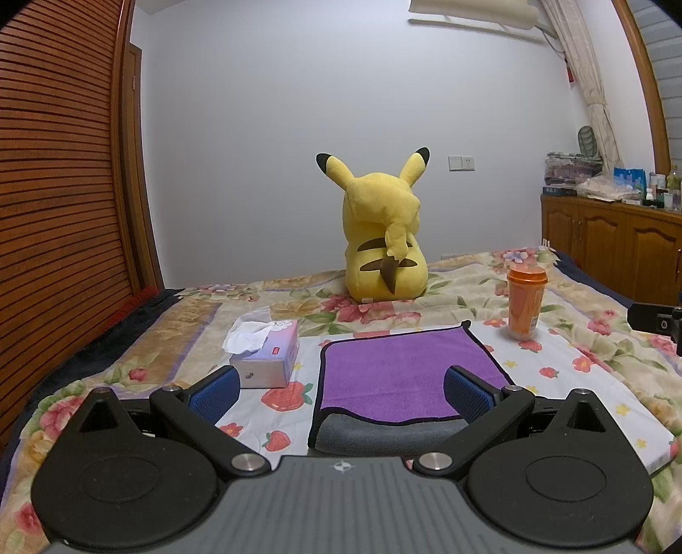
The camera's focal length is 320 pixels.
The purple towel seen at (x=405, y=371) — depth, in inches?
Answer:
About 19.2 in
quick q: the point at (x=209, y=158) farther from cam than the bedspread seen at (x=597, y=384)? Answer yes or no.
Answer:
Yes
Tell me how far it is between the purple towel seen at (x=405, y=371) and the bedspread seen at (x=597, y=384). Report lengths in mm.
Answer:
About 320 mm
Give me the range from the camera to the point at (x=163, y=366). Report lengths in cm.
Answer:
About 55.8 cm
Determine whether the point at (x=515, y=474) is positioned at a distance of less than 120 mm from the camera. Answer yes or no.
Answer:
Yes
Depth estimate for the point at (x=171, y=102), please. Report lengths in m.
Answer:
About 1.492 m
